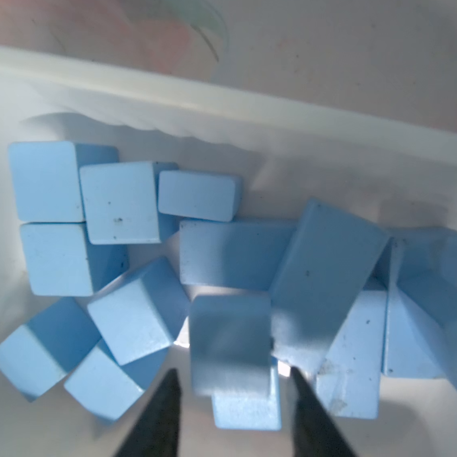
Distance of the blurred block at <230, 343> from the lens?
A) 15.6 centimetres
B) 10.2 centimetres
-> B
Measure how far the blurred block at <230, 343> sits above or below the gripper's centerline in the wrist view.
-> 0.5 centimetres up.
